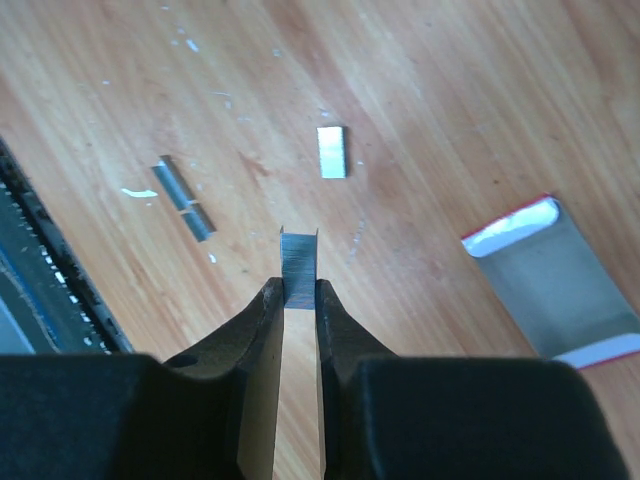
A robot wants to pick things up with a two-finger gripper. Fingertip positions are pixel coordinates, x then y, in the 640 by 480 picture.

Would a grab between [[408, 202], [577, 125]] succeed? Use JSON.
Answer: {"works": false, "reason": "misses"}

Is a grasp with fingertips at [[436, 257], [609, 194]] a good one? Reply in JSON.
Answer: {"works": true}

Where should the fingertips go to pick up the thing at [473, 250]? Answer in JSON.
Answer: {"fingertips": [[490, 190], [532, 258]]}

